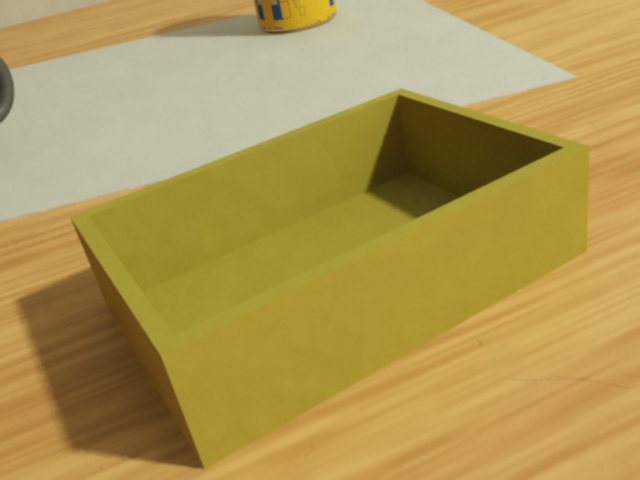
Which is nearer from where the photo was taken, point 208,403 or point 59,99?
point 208,403

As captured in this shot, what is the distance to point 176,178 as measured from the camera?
0.263 meters

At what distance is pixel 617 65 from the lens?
398mm

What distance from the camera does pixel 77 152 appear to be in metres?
0.434

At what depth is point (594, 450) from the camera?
0.564 feet

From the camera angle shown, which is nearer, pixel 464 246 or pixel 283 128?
pixel 464 246

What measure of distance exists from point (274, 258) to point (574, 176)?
118 mm

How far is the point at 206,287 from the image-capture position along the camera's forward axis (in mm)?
265

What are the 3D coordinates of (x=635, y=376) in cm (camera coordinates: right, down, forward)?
(8.9, 3.8, 19.1)

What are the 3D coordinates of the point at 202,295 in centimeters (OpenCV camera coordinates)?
(-4.5, 2.1, 26.0)

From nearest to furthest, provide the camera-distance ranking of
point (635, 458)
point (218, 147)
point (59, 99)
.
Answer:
point (635, 458) < point (218, 147) < point (59, 99)

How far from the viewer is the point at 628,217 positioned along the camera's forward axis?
260mm

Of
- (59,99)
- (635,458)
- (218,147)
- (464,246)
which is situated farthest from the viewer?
(59,99)

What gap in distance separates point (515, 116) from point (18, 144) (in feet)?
1.091

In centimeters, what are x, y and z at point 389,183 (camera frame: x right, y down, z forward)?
(3.2, -2.6, 31.3)

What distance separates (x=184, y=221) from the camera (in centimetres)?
26.8

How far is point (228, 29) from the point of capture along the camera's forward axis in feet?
2.184

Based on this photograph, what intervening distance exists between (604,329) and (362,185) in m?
0.131

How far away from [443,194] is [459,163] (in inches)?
0.74

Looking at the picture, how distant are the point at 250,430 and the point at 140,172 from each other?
0.229 meters

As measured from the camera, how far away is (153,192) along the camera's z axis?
25.7cm

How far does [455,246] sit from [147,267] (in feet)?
0.410
